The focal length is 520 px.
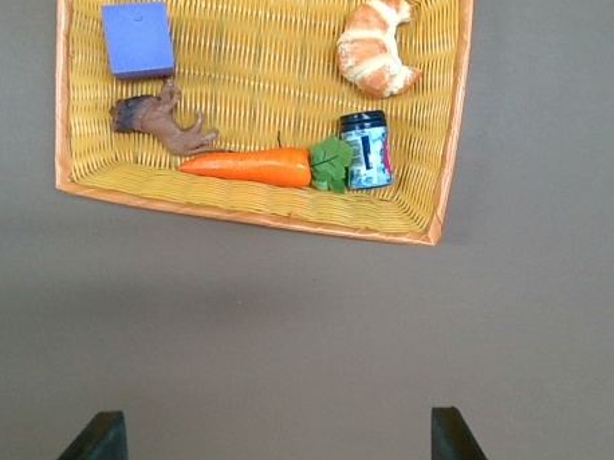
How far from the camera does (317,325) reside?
1.963 feet

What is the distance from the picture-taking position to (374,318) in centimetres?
59.9

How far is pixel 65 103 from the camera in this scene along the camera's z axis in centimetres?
50.0

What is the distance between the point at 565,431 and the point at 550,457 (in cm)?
3.8

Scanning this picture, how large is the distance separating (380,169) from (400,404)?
11.13 inches

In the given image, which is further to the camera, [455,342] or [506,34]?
[455,342]

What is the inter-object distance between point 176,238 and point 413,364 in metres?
0.310

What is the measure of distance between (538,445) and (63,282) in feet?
1.951

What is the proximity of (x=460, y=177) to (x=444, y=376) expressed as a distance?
0.769 ft

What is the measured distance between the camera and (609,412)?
62.2cm

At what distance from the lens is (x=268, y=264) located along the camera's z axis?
0.587m

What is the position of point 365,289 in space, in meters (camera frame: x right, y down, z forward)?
(0.067, 0.067, 0.594)

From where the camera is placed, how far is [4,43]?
0.551 meters

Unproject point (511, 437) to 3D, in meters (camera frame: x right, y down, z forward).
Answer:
(0.249, 0.253, 0.625)

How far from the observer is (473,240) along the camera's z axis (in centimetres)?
59.0

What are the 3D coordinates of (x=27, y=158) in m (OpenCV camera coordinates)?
(-0.305, -0.078, 0.568)

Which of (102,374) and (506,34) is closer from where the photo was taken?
(506,34)

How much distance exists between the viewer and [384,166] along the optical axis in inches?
21.15

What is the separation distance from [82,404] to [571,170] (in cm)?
62.2

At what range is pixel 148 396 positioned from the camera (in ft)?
1.978
